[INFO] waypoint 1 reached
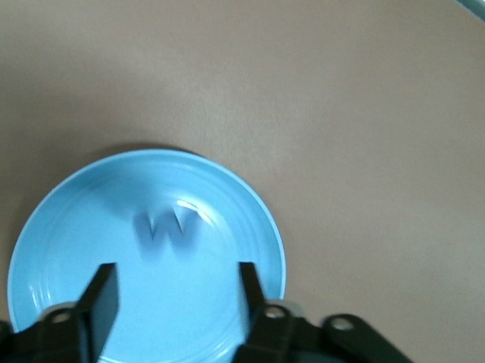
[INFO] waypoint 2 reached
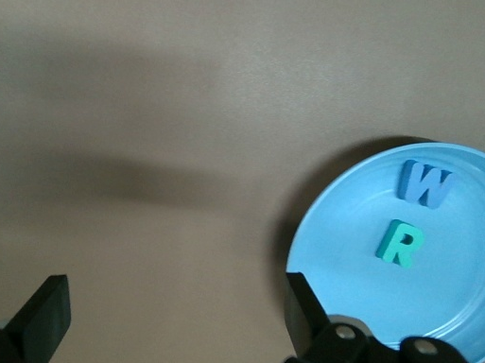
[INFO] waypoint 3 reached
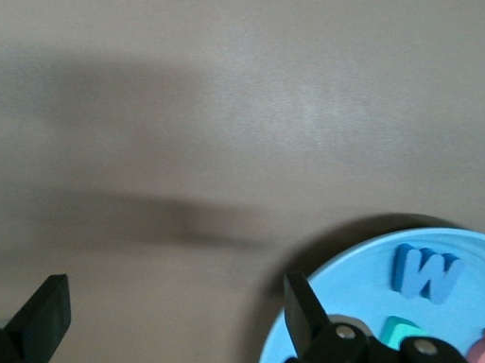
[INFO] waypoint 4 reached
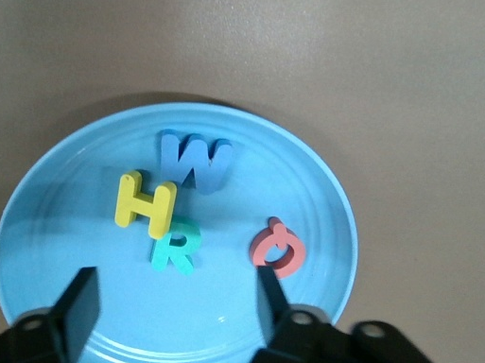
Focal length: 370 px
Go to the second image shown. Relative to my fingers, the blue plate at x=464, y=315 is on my right.
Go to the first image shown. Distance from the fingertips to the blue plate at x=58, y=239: 13.1 centimeters.
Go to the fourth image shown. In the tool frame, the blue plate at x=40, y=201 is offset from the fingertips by 7.2 centimeters to the left, 2.7 centimeters up and 2.8 centimeters forward.
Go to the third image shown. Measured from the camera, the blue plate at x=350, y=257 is 20.6 centimeters away.
